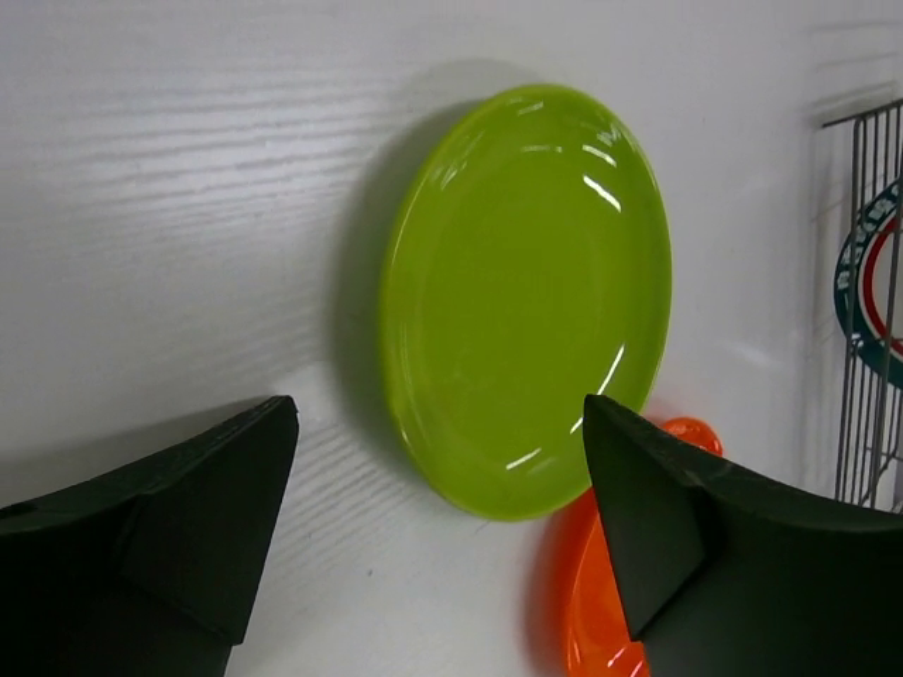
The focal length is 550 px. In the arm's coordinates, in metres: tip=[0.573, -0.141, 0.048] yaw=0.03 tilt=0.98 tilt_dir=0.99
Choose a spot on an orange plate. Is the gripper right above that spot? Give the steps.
Orange plate: pixel (597, 645)
Spot straight below the gripper: (403, 397)
Gap right in the image ≈ 0.117 m
Gap up in the image ≈ -0.142 m
Image right, in the arm's axes = (cos(yaw), sin(yaw)) = (cos(0.03), sin(0.03)) = (1.000, 0.030)
Image up, in the arm's axes = (-sin(yaw), cos(yaw)) = (-0.030, 1.000)
Move = gap right × image right + gap up × image up = 0.117 × (1.000, 0.030) + (-0.142) × (-0.030, 1.000) = (0.121, -0.138) m
Target = tip + move = (0.573, -0.141) + (0.121, -0.138) = (0.694, -0.279) m
Length of the move = √(0.121² + (-0.138)²) = 0.184 m
Lined up (within 0.02 m)? 0.184 ≥ 0.02, so no
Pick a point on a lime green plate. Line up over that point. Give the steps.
Lime green plate: pixel (525, 302)
Spot straight below the gripper: (403, 397)
Gap right in the image ≈ 0.058 m
Gap up in the image ≈ 0.024 m
Image right, in the arm's axes = (cos(yaw), sin(yaw)) = (cos(0.03), sin(0.03)) = (1.000, 0.030)
Image up, in the arm's axes = (-sin(yaw), cos(yaw)) = (-0.030, 1.000)
Move = gap right × image right + gap up × image up = 0.058 × (1.000, 0.030) + 0.024 × (-0.030, 1.000) = (0.057, 0.026) m
Target = tip + move = (0.573, -0.141) + (0.057, 0.026) = (0.630, -0.115) m
Length of the move = √(0.057² + 0.026²) = 0.063 m
Lined up already (within 0.02 m)? 0.063 ≥ 0.02, so no
